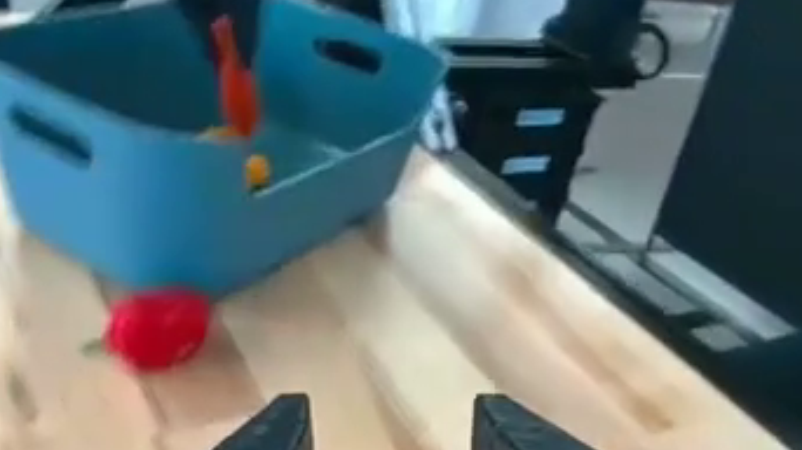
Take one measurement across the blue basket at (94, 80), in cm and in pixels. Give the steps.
Physical size: about 18.4 cm
Opposite edges: (2, 163), (416, 132)
Size in pixels = sqrt((416 - 2)^2 + (163 - 132)^2) = 415 px
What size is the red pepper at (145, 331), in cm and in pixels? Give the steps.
Physical size: about 3.7 cm
Opposite edges: (103, 337), (208, 324)
Size in pixels = sqrt((208 - 103)^2 + (337 - 324)^2) = 106 px
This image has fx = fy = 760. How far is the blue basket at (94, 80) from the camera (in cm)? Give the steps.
Distance = focal length * physical size / size in pixels = 760 * 18.4 / 415 = 33.7 cm
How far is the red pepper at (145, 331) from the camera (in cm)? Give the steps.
Distance = focal length * physical size / size in pixels = 760 * 3.7 / 106 = 26.5 cm
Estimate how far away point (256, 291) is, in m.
0.324
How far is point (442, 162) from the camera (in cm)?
46.9
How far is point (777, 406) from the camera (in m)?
0.304
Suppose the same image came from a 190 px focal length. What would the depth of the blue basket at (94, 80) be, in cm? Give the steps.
Distance = focal length * physical size / size in pixels = 190 * 18.4 / 415 = 8.4 cm
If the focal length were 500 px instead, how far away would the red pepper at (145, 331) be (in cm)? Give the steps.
Distance = focal length * physical size / size in pixels = 500 * 3.7 / 106 = 17.5 cm
